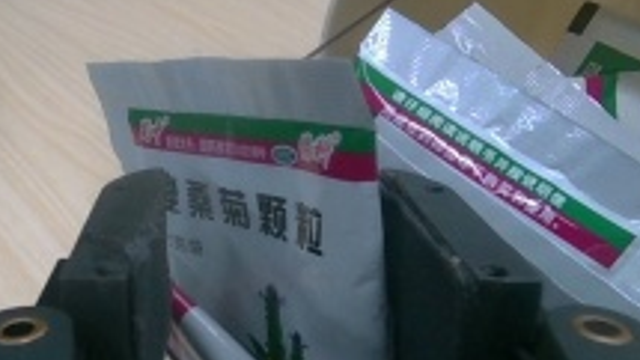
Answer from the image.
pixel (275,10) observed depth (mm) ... 533
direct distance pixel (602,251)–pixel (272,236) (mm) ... 60
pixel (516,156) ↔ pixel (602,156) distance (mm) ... 14
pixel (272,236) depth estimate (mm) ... 90
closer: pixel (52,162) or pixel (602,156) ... pixel (602,156)
